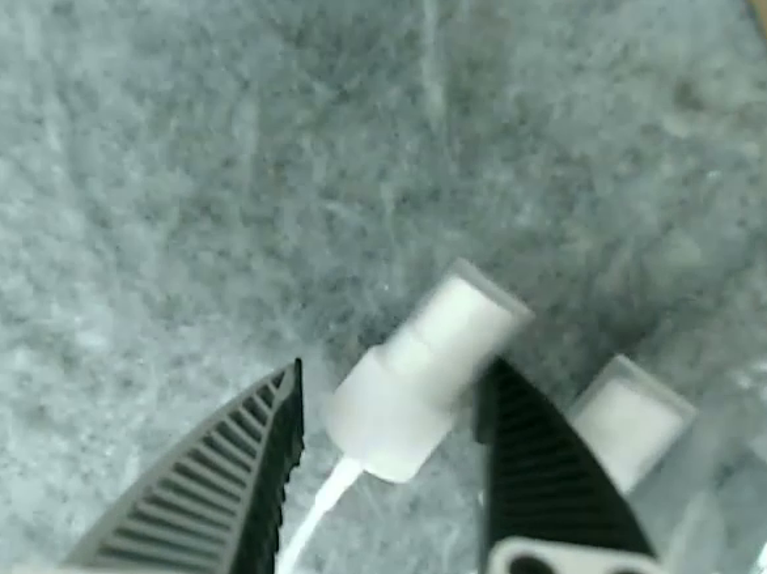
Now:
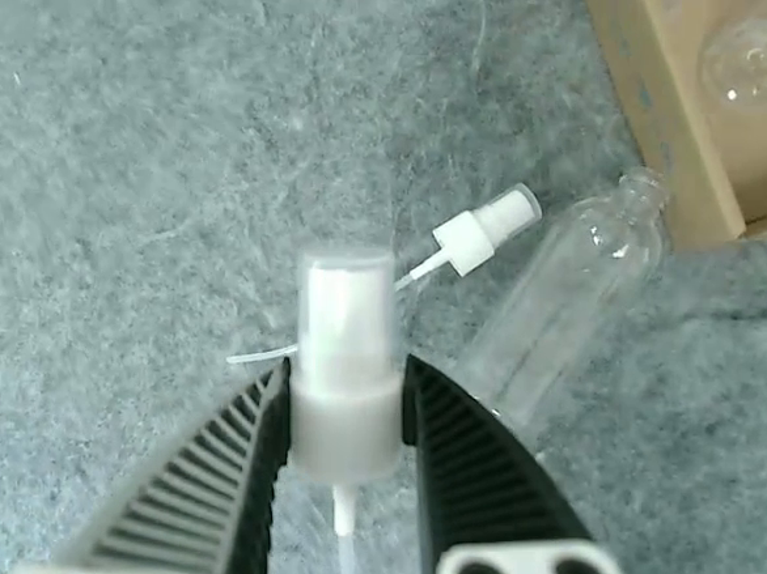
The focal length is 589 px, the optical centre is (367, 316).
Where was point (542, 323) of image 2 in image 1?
[675, 543]
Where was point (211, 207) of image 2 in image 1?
[14, 496]
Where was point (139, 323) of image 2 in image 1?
out of view
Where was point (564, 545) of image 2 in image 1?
on the gripper
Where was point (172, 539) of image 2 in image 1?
on the gripper
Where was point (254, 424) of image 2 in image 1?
on the gripper
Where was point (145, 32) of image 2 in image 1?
out of view
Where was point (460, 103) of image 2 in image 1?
[405, 191]
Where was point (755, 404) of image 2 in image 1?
out of view
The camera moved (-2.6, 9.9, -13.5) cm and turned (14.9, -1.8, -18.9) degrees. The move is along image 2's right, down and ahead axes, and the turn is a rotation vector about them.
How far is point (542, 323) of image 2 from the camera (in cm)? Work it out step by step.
Match in image 1: (675, 543)
Lens distortion: small
With the camera's turn undone = (675, 543) rotated by (-14.9, 1.8, 18.9) degrees = (620, 864)
Shift in y = 864 - 323 = 541 px
Pixels from centre = 864 - 316 = 548 px
Depth = (focal length · move down - pixels from centre · move ahead) / shift = (589 · 9.9 - 548 · (-13.5)) / 541 = (5831.1 - (-7398)) / 541 = 13229.1 / 541 = 24.5 cm
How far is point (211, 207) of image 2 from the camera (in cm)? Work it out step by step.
Match in image 1: (14, 496)
Lens distortion: small
With the camera's turn undone = (14, 496) rotated by (-14.9, 1.8, 18.9) degrees = (-60, 535)
Shift in y = 535 - 207 = 328 px
Pixels from centre = 535 - 316 = 219 px
Depth = (focal length · move down - pixels from centre · move ahead) / shift = (589 · 9.9 - 219 · (-13.5)) / 328 = (5831.1 - (-2956.5)) / 328 = 8787.6 / 328 = 26.8 cm
